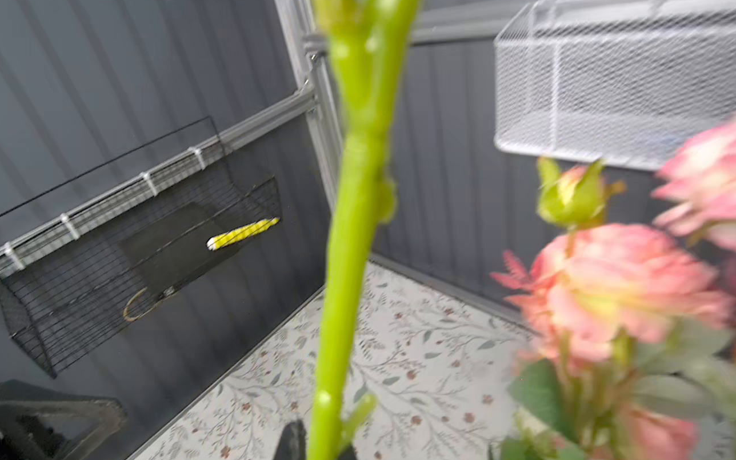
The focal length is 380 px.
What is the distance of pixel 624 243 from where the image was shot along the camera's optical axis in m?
0.19

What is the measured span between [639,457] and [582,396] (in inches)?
1.28

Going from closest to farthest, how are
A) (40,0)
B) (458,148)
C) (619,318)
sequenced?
(619,318)
(40,0)
(458,148)

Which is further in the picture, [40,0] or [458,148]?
[458,148]

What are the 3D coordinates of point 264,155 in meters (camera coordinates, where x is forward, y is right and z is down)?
(0.728, -0.207, -0.136)

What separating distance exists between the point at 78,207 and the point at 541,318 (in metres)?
0.59

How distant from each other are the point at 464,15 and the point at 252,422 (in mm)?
656

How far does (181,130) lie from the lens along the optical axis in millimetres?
591

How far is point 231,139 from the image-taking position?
2.134 ft

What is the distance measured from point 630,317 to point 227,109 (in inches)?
25.07

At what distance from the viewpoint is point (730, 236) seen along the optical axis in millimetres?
177

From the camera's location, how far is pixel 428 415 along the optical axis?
59.7 cm

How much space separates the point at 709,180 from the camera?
0.16 m

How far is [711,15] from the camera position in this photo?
1.210 ft

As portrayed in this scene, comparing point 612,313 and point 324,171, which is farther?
point 324,171

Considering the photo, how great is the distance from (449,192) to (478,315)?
21.4 centimetres

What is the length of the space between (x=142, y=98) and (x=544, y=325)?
59.3 cm

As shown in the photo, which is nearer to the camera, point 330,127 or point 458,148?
point 458,148

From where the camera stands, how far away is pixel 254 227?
22.46 inches

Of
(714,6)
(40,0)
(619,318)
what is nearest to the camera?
(619,318)

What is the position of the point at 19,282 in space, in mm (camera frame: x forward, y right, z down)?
(470, -481, 67)

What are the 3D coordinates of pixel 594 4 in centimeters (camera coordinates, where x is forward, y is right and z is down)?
(41.9, 22.2, -21.3)

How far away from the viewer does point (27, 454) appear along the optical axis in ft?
0.67
